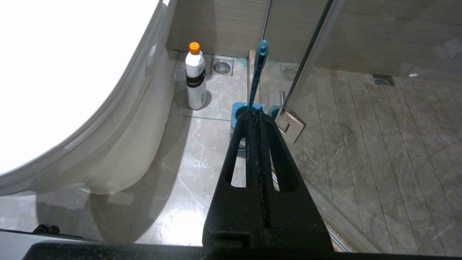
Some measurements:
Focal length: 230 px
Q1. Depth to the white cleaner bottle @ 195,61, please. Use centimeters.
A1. 73.8cm

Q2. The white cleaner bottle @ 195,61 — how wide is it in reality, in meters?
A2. 0.067m

